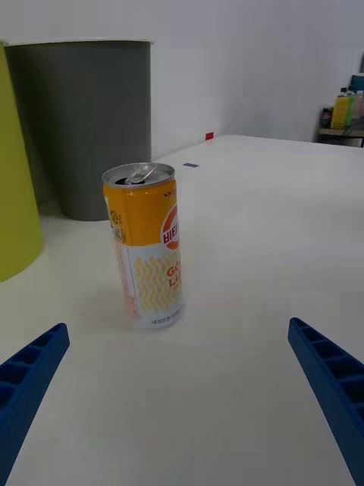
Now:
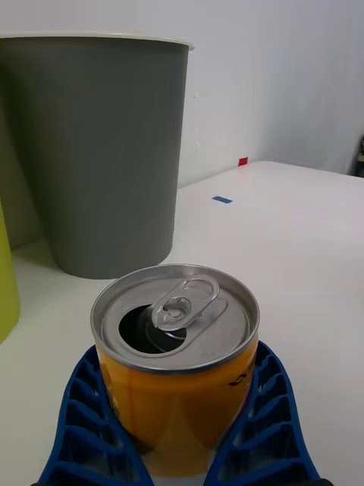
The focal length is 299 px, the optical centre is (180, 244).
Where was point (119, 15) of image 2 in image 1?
[94, 17]
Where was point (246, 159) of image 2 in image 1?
[211, 133]
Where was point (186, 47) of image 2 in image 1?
[149, 43]
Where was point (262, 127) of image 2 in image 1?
[224, 104]
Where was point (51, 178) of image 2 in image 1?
[59, 144]
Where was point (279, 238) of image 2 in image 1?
[234, 187]
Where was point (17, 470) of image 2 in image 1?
[67, 308]
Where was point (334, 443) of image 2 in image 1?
[254, 281]
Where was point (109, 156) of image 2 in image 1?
[100, 125]
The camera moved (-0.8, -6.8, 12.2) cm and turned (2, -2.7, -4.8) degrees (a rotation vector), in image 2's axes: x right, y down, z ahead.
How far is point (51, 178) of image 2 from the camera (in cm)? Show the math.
In image 1: (59, 144)
Lens distortion: small
With the camera's turn undone = (59, 144) rotated by (-2, 2.7, 4.8) degrees = (84, 148)
Disparity in x = 84 - 51 = 33 px
Pixels from centre = 84 - 180 = -96 px
Depth = (focal length * move right - pixels from centre * move ahead) / disparity = (299 * (-0.8) - (-96) * 12.2) / 33 = (-239.2 - (-1171.2)) / 33 = 932 / 33 = 28.2 cm
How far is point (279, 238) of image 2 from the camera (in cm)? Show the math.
In image 1: (234, 187)
Lens distortion: small
With the camera's turn undone = (234, 187) rotated by (-2, 2.7, 4.8) degrees = (252, 203)
Disparity in y = 203 - 238 = -35 px
Pixels from centre = 203 - 244 = -41 px
Depth = (focal length * move down - pixels from centre * move ahead) / disparity = (299 * (-6.8) - (-41) * 12.2) / (-35) = (-2033.2 - (-500.2)) / (-35) = -1533 / (-35) = 43.8 cm
